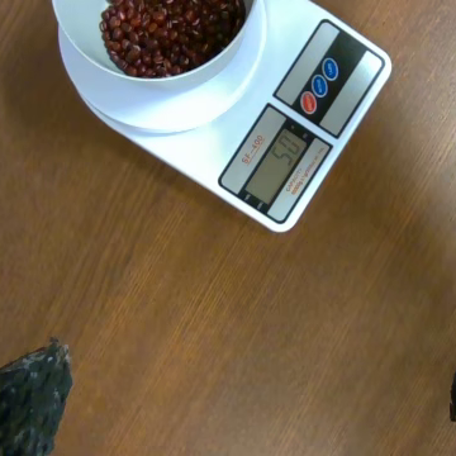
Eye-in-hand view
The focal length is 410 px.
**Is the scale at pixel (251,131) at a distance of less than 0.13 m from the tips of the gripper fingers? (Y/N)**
N.

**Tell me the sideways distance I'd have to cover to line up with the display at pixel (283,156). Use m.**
Right 0.011 m.

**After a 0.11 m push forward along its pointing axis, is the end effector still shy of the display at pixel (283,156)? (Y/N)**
Y.

